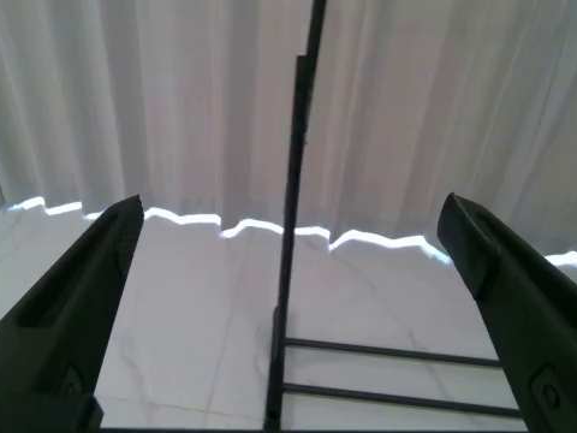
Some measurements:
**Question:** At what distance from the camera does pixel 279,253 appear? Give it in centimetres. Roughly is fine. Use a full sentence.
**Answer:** In camera coordinates, pixel 279,253 has a depth of 140 centimetres.

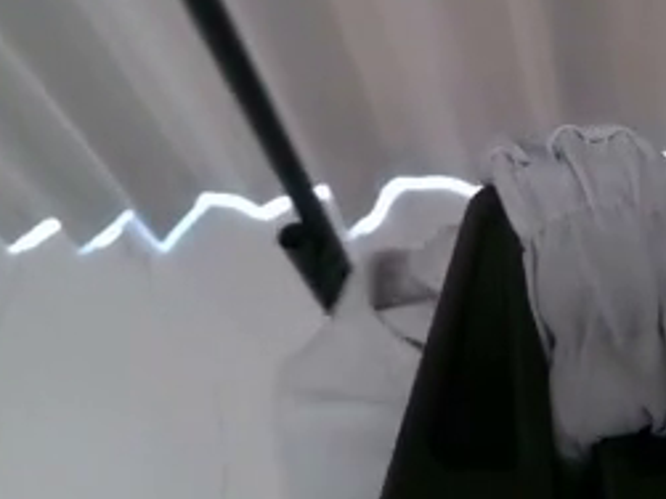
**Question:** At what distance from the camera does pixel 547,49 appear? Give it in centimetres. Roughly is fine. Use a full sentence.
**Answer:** In camera coordinates, pixel 547,49 has a depth of 129 centimetres.

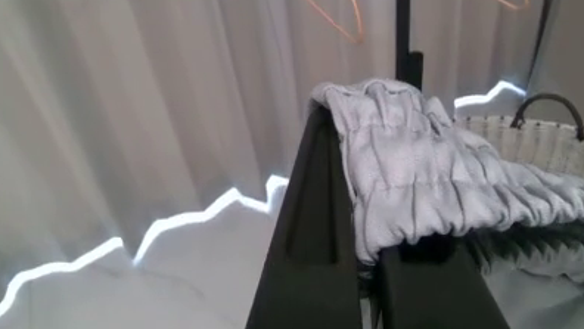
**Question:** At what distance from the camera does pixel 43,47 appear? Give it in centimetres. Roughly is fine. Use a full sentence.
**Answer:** In camera coordinates, pixel 43,47 has a depth of 109 centimetres.

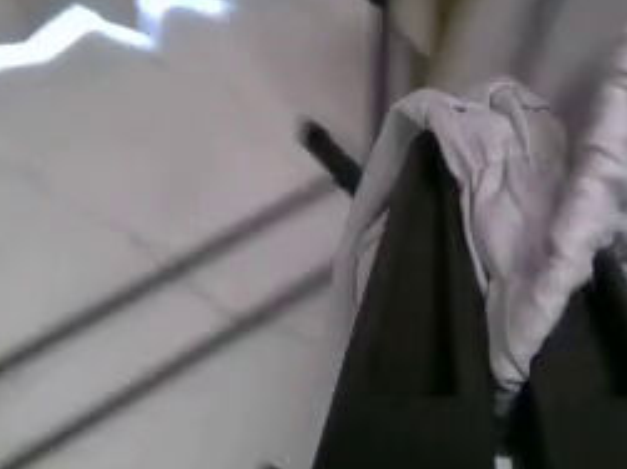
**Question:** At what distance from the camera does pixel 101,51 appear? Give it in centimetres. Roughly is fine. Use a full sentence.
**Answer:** In camera coordinates, pixel 101,51 has a depth of 155 centimetres.

